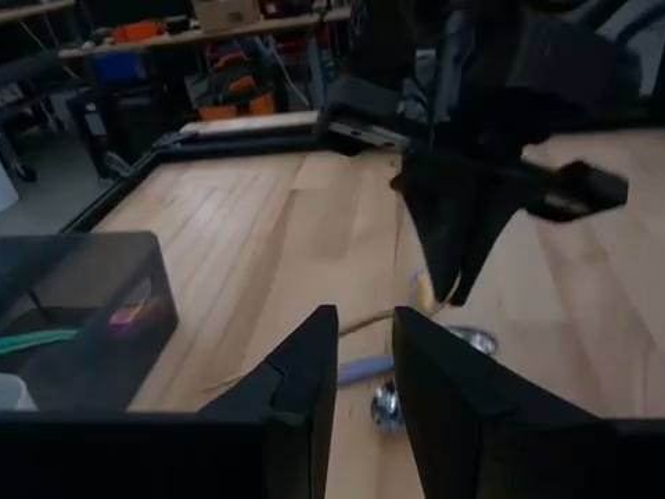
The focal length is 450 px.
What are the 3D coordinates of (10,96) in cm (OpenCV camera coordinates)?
(-250.8, -119.2, 346.0)

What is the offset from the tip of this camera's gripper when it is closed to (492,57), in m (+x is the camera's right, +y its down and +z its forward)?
(0.068, -0.113, 0.108)

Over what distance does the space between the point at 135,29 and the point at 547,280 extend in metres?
3.09

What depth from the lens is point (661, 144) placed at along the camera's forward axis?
0.54 meters

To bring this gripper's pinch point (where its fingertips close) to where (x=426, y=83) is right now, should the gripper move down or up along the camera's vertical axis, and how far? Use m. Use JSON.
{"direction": "up", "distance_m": 0.110}

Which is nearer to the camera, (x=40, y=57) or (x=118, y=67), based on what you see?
(x=118, y=67)

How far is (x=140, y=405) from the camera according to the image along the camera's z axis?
32.5 centimetres

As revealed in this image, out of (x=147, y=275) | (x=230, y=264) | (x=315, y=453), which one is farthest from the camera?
(x=230, y=264)

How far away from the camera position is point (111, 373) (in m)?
0.31

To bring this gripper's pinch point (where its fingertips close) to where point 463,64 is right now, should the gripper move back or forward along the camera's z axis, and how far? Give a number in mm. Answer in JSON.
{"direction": "forward", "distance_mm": 124}

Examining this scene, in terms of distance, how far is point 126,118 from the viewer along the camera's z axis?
8.891 ft

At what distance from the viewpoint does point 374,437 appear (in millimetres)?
279

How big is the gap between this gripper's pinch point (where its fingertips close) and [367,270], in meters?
0.31

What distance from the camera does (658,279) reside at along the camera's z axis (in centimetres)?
35.6

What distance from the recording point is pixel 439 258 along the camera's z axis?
9.47 inches

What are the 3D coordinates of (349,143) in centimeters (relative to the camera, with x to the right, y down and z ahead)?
(1.0, -6.4, 27.2)

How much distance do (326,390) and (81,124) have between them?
3.23 m

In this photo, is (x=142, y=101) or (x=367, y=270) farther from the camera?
(x=142, y=101)

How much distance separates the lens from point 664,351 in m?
0.30

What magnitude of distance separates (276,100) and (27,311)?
2506 millimetres

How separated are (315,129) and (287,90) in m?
2.87

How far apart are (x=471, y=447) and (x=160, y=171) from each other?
712 millimetres

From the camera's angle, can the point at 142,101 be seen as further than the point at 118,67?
No

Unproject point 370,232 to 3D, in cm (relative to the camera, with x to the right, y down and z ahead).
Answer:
(4.0, -1.8, 47.1)

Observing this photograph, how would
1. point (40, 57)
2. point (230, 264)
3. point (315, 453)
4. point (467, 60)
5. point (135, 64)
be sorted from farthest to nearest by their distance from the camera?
point (40, 57) → point (135, 64) → point (230, 264) → point (467, 60) → point (315, 453)

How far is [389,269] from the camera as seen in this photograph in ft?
1.36

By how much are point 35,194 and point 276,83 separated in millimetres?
1744
